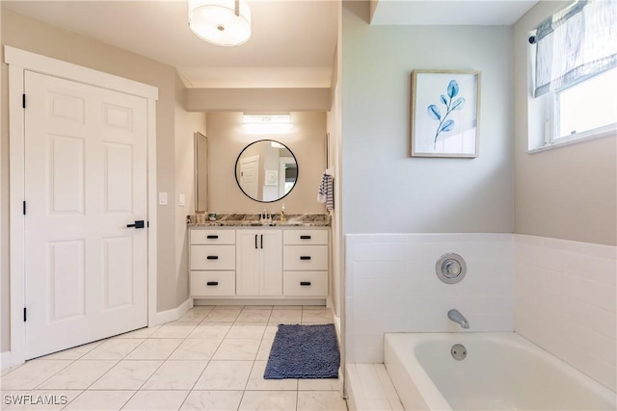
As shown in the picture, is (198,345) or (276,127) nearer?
(198,345)

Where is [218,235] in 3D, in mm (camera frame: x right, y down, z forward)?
(-958, 318, 2842)

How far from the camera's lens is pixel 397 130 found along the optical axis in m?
1.52

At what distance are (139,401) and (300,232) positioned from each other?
70.8 inches

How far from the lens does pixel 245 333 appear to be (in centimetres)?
227

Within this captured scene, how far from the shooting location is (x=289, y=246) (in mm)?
2836

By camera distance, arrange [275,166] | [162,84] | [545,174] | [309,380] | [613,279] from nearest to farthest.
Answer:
[613,279] < [545,174] < [309,380] < [162,84] < [275,166]

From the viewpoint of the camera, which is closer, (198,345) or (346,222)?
(346,222)

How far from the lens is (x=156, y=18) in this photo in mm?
1917

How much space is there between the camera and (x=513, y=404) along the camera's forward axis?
50.4 inches

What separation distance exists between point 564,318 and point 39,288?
3183 mm

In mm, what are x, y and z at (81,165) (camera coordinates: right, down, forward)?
(-1760, -314, 2072)

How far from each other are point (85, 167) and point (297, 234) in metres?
1.89

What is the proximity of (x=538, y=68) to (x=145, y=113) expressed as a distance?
2.82 meters

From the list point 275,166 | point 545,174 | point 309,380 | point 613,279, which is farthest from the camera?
point 275,166

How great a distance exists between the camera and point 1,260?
1789 mm

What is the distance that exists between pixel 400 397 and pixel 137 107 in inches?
110

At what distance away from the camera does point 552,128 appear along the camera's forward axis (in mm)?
1362

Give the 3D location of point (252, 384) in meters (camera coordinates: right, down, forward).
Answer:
(-0.34, 1.08, 1.61)

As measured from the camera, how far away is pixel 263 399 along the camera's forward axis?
4.85ft

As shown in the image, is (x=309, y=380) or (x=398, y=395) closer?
(x=398, y=395)

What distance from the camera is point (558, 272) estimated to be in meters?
1.25

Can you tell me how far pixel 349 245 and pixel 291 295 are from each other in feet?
5.14
